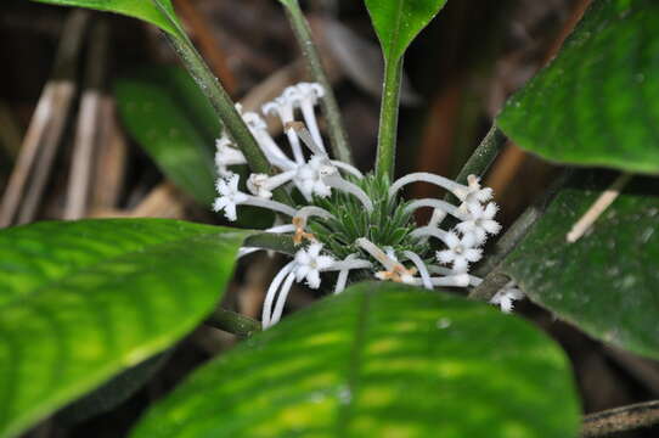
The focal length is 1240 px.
> Please compare the flower cluster at pixel (351, 212) and point (338, 333) and say which is nearer to the camera.
[A] the flower cluster at pixel (351, 212)
[B] point (338, 333)
B
> Distance of the green stem at pixel (389, 118) from the lens?
[A] 5 inches
[B] 11 inches
[C] 23 inches
B
> Is the separation between point (34, 365) and the camera under 11 inches?
[A] No
[B] Yes
B
